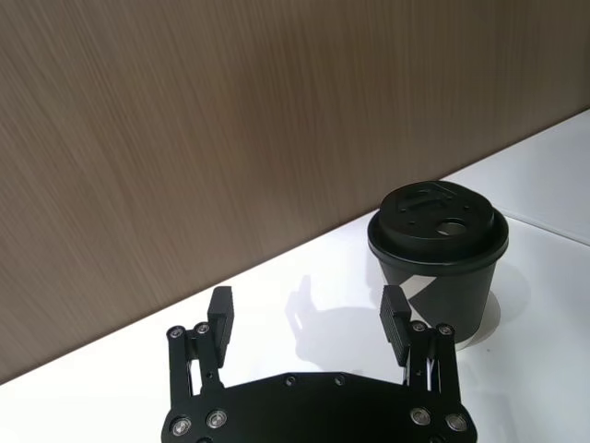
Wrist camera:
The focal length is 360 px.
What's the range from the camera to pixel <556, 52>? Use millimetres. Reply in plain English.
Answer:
Around 517 mm.
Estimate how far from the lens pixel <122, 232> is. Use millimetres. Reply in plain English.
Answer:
The depth is 337 mm.
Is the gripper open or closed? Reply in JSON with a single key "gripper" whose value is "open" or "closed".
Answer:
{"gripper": "open"}
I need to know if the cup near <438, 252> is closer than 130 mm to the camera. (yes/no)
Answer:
no
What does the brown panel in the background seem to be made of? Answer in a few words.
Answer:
Wood or wood-look laminate
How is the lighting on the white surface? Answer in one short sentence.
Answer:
The white surface is brightly lit and looks overexposed in places.
